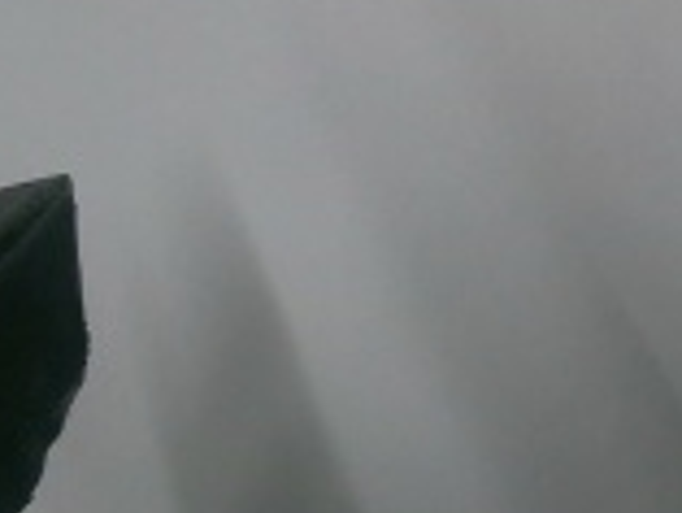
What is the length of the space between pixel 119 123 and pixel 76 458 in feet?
0.171

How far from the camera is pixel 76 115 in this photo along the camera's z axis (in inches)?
6.00

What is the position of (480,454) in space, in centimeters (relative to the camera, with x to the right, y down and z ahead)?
(1.9, 2.6, 12.7)

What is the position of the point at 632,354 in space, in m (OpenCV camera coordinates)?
(0.040, 0.013, 0.130)

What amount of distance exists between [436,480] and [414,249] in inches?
1.29

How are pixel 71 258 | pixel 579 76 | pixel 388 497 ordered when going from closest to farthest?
pixel 71 258 < pixel 388 497 < pixel 579 76

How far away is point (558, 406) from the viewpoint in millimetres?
128

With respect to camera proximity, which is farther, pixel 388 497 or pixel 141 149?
pixel 141 149

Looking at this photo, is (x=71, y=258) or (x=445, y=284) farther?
(x=445, y=284)

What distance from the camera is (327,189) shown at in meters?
0.143

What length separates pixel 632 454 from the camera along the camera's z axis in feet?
0.410

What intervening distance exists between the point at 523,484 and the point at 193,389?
4.6 centimetres

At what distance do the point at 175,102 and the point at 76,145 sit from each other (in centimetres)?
1.7

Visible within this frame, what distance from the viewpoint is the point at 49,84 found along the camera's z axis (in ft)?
0.508

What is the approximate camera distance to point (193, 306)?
5.44 inches

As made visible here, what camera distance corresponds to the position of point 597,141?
14.2 centimetres

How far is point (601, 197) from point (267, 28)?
61mm

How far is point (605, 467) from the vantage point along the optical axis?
12.5 cm

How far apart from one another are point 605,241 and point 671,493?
3.6cm

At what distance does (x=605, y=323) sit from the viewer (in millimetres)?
132

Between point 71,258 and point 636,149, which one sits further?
point 636,149

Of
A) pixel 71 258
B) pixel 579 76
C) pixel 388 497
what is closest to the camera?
pixel 71 258

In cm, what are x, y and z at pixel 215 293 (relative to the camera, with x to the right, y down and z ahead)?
(-1.8, 0.5, 13.9)
